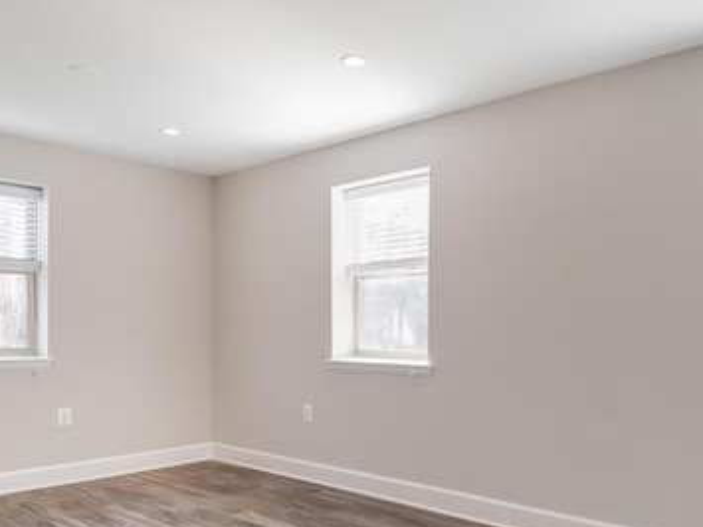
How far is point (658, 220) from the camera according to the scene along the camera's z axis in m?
2.94

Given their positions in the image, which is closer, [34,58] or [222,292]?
[34,58]

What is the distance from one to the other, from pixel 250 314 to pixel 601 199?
3027mm

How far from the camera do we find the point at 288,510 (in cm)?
387

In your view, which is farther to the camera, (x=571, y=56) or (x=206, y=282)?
(x=206, y=282)

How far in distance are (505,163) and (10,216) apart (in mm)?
3393

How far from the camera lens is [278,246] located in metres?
5.07

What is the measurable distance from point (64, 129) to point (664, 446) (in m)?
4.08

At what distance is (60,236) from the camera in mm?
4870

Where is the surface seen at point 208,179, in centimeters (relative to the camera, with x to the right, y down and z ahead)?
(-118, -69, 577)

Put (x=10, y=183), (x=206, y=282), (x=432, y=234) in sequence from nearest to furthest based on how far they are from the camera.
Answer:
1. (x=432, y=234)
2. (x=10, y=183)
3. (x=206, y=282)

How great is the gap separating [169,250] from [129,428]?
1426mm

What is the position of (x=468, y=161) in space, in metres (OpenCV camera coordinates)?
(0.69, -0.59, 3.80)

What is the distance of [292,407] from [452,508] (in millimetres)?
1611

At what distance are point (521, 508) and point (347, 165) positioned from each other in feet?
8.30

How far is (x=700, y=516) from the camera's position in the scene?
105 inches

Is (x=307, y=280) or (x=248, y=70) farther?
(x=307, y=280)

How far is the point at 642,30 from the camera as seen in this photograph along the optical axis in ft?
9.07

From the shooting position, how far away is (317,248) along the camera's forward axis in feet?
15.6

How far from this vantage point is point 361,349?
458 cm

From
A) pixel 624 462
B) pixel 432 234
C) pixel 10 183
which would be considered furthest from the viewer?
pixel 10 183

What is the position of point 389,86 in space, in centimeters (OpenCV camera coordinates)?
(21, -93, 355)

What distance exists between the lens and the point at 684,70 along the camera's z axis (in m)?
2.92
